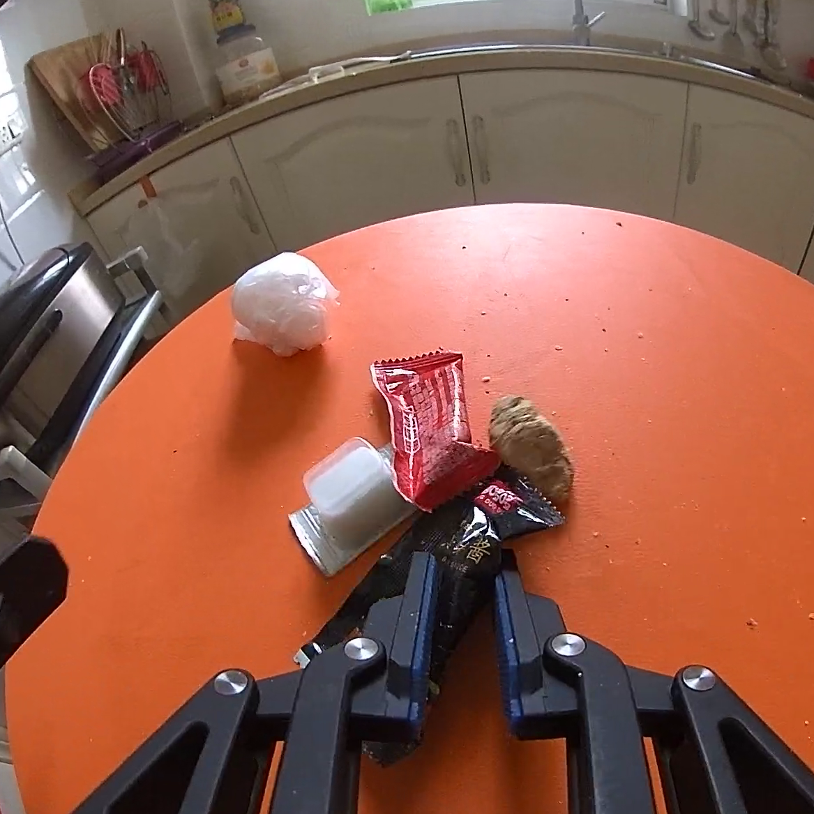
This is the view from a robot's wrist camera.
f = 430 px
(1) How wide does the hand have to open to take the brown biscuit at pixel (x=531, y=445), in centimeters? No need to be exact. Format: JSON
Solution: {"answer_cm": 2}
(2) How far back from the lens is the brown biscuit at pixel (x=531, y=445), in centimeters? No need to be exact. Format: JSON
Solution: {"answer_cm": 14}
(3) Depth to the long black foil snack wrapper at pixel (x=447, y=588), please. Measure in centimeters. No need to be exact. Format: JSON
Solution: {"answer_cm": 12}
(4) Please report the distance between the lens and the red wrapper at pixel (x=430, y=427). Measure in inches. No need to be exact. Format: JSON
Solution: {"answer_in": 6}
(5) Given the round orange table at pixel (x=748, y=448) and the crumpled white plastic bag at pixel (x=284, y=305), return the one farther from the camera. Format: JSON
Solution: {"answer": "crumpled white plastic bag"}
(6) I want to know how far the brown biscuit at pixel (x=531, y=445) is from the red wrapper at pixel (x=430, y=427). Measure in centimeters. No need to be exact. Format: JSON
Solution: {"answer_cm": 4}
